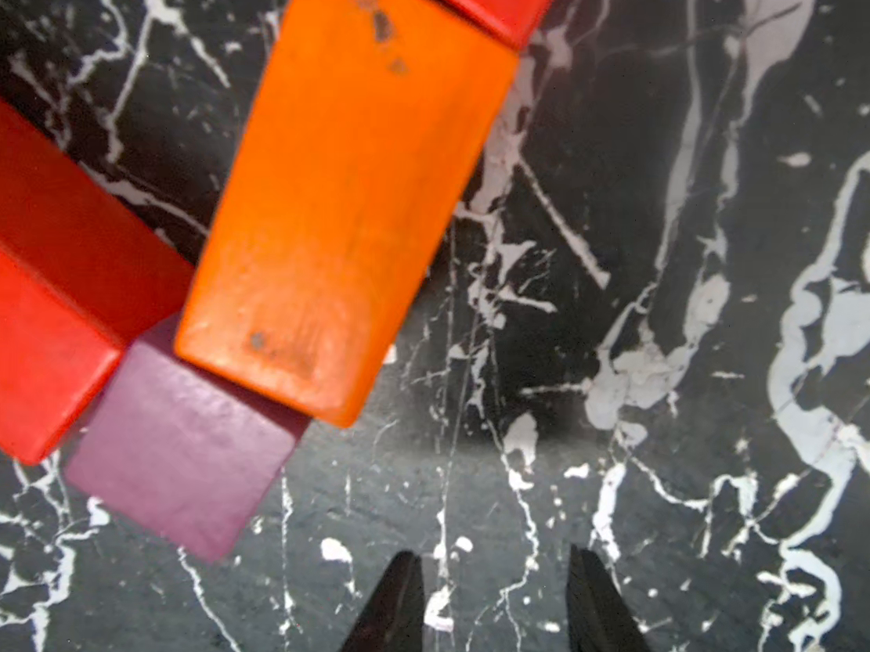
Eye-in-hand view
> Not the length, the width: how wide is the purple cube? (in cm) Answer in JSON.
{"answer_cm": 2.9}
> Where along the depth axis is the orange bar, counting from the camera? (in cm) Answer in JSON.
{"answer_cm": 7.3}
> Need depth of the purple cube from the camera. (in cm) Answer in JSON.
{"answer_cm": 8.5}
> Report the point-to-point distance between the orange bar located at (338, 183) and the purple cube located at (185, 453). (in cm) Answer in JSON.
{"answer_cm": 4.9}
